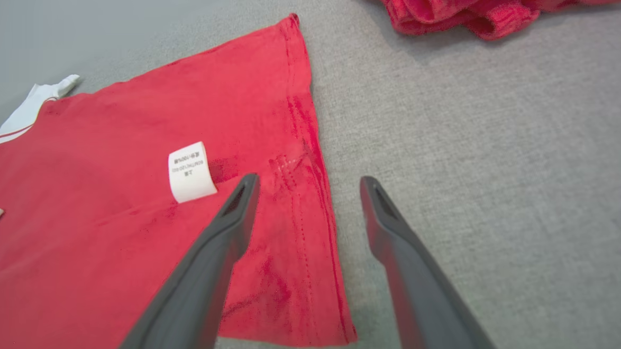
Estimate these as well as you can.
> Tell me how far into the scene the point at (599, 108) sits, measured from the camera.
Depth: 12.2 centimeters.
> If you measured from the camera, would the point at (418, 4) or the point at (119, 174) be closer?
The point at (418, 4) is nearer.
> At what distance from the camera does the point at (243, 346) appear?
It's about 12.0 centimeters away.
> Camera distance of the point at (524, 285)?
Around 10.1 centimeters.
